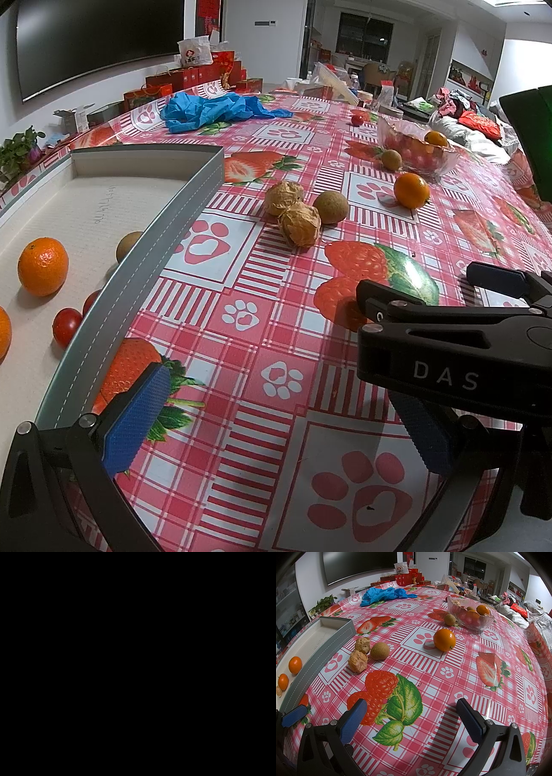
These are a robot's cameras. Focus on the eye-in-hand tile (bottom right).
### I need to know which is nearer the camera, the spot at <442, 721> or the brown round fruit located at <380, 651>.
The spot at <442, 721>.

### Which one is deeper in the image, the spot at <400, 679> or the spot at <497, 653>?
The spot at <497, 653>.

### How far is the orange located at <444, 640> from me, looking through this camera?
13.9 centimetres.

